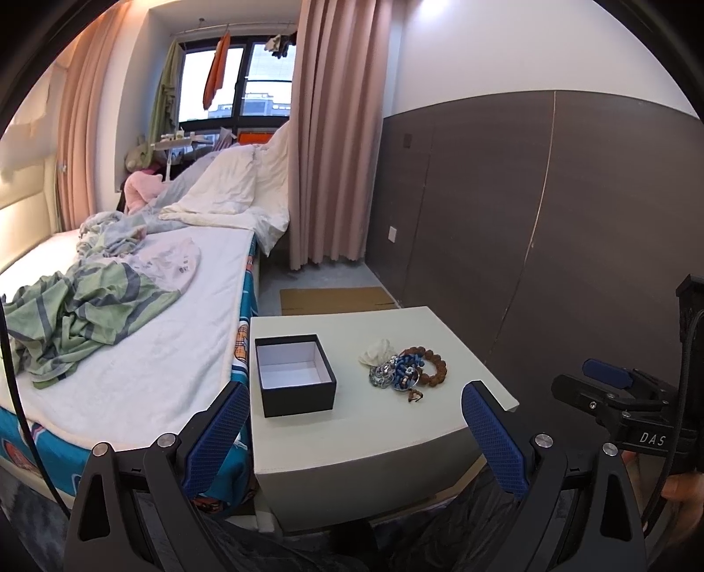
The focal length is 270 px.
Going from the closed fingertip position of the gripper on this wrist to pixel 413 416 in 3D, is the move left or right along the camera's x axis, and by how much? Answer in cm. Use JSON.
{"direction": "right", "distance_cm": 9.2}

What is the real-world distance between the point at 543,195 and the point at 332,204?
4.772 feet

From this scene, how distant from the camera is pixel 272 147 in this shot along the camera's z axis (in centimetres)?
177.7

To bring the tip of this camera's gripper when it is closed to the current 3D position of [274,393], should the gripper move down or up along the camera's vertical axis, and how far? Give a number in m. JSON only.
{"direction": "down", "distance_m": 0.081}

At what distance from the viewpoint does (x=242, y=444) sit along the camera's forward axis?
0.304 m

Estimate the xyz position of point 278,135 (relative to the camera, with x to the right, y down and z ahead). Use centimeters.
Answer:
(-60.6, -136.6, 179.7)

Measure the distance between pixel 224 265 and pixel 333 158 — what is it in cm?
124.1

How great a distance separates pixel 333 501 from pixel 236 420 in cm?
39.4

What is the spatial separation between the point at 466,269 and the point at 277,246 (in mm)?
1374

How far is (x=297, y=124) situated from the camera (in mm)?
1389

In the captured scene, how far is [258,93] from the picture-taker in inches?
80.50

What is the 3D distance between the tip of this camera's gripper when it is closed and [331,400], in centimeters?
26.7

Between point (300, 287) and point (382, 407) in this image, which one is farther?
point (300, 287)

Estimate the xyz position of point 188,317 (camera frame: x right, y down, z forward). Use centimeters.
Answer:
(-37.2, 2.7, 52.6)

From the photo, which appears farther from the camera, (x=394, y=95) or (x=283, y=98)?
(x=283, y=98)

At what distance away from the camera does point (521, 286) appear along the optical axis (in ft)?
2.564

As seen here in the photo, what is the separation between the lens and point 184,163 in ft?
5.685

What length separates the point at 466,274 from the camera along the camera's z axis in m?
1.059

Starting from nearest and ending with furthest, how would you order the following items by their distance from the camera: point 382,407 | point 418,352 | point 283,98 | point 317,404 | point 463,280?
point 317,404, point 382,407, point 418,352, point 463,280, point 283,98

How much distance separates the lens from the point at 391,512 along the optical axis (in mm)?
574

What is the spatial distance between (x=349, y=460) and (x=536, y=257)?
2.596 feet

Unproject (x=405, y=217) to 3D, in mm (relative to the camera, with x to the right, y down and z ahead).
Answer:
(307, -529, 1536)

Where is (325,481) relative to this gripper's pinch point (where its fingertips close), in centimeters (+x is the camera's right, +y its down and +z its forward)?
(-3.9, 21.1, 18.9)

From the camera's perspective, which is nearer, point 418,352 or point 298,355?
point 298,355

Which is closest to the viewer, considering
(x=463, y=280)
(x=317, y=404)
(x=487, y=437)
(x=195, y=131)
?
(x=487, y=437)

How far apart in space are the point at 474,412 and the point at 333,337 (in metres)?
0.461

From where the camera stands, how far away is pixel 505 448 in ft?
0.234
